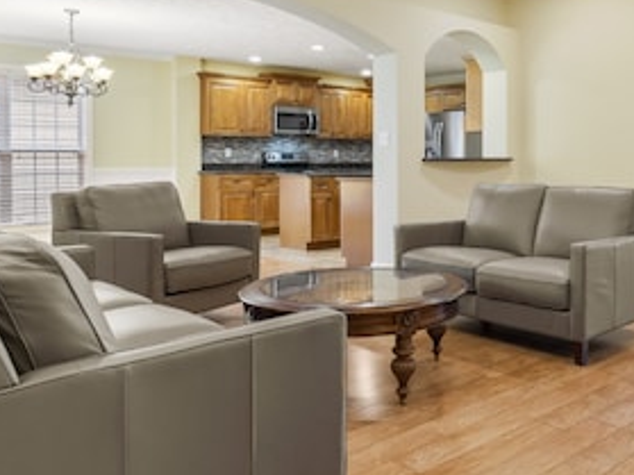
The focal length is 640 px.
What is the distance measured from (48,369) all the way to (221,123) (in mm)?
8367

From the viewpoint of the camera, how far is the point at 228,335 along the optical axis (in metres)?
1.78

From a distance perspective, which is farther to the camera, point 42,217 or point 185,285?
point 42,217

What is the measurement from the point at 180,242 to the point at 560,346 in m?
2.74

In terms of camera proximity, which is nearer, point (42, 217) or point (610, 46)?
point (610, 46)

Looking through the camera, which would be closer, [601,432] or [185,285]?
[601,432]

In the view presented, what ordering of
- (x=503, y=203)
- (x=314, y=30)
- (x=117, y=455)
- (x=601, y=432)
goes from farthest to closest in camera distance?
(x=314, y=30), (x=503, y=203), (x=601, y=432), (x=117, y=455)

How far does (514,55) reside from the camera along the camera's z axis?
618 centimetres

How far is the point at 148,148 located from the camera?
998 cm

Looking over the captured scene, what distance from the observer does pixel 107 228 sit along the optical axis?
4.70 m

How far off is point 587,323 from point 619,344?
1.73 feet

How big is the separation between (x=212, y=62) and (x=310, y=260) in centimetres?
391

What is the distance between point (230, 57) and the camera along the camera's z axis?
958cm

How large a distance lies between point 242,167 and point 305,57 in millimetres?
2031

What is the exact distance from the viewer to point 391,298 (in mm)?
2842

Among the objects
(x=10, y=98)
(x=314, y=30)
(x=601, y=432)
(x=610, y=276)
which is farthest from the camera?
(x=10, y=98)

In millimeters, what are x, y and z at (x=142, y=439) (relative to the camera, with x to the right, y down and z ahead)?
(-368, 447, 1667)

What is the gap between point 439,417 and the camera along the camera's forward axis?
8.90 ft

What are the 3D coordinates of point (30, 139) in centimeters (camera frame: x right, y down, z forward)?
(-348, -131, 926)

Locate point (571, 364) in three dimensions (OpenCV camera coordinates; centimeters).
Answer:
(130, 66, 318)

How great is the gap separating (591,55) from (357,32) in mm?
2225

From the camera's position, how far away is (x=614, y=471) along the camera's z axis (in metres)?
2.12

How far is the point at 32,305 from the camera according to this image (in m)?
1.67
